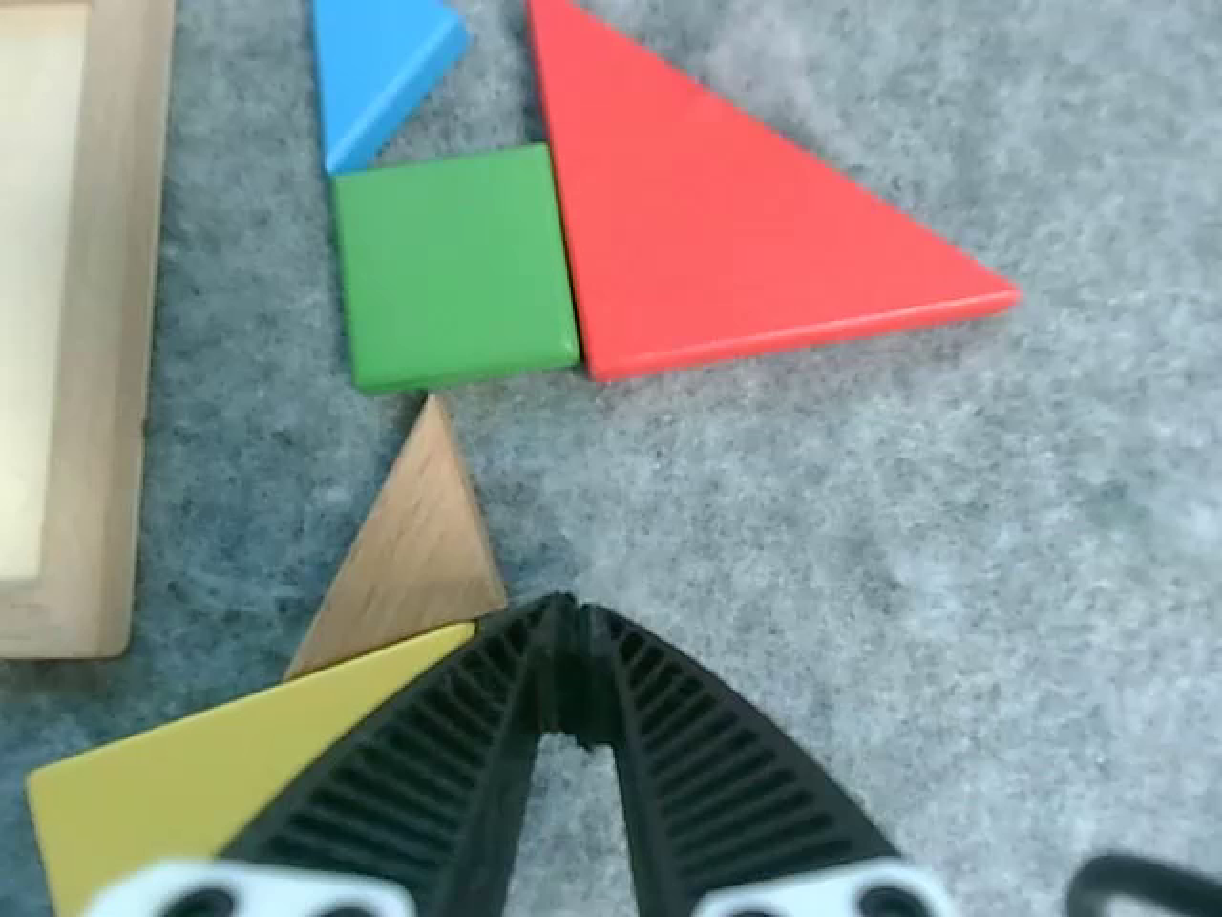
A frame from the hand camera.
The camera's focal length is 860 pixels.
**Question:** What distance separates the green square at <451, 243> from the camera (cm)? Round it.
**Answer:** 14 centimetres.

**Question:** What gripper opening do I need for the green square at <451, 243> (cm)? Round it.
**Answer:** 4 centimetres.

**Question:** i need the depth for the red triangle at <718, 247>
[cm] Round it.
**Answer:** 14 centimetres.

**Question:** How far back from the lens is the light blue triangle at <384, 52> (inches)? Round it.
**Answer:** 6 inches.

